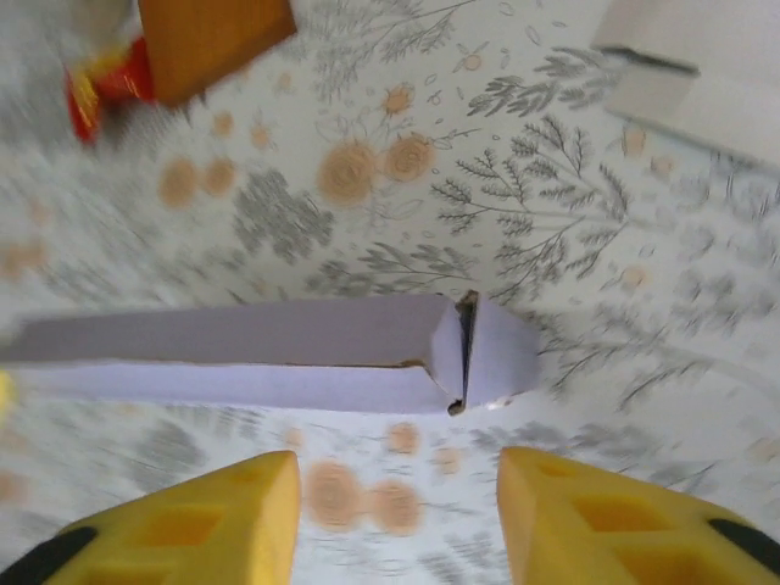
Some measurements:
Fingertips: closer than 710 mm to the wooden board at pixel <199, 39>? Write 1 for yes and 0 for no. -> 1
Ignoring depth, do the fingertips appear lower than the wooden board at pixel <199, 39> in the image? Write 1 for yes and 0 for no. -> 1
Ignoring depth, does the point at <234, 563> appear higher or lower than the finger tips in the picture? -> lower
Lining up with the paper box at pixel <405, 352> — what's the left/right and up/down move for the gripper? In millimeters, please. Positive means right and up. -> [+2, +14]
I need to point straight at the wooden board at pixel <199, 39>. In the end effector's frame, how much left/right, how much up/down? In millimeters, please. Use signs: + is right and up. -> [-139, +93]
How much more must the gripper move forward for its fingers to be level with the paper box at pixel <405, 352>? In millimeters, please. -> 22
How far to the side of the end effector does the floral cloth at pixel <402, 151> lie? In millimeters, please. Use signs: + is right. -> +6
